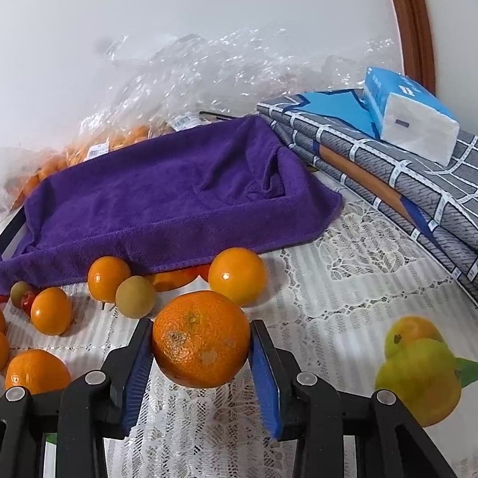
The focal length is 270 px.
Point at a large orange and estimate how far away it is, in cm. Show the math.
Pixel: (201, 332)
Endpoints: (152, 339), (249, 339)
Apparent span = 249 - 152 = 97 px
True span: about 3.8 cm
Depth = focal length * true span / apparent span = 270 * 3.8 / 97 = 10.6 cm
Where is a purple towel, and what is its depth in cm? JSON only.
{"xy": [167, 202], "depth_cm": 25.9}
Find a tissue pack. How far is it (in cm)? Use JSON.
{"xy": [409, 116], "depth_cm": 17.6}
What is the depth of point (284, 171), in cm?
20.4
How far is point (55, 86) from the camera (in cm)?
40.7
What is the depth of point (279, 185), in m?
0.209
